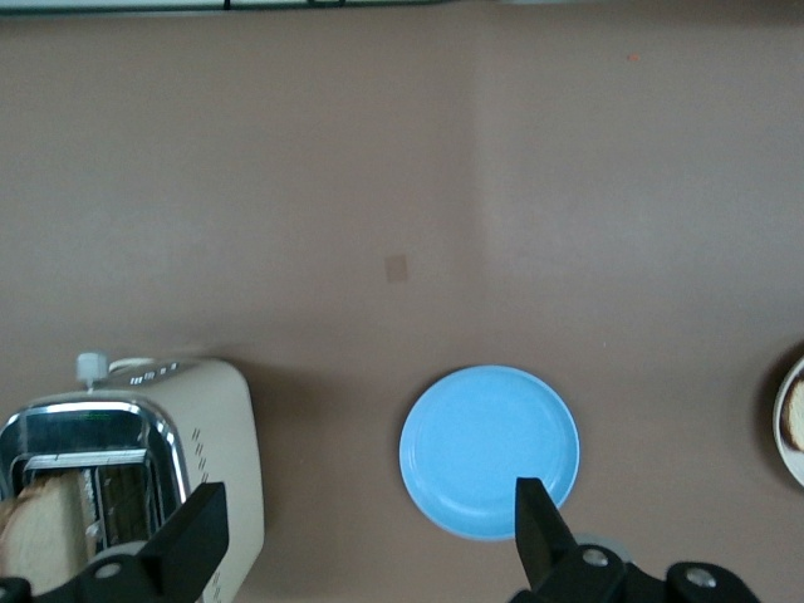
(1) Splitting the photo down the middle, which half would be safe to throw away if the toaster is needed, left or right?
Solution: right
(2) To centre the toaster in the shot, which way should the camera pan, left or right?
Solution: left
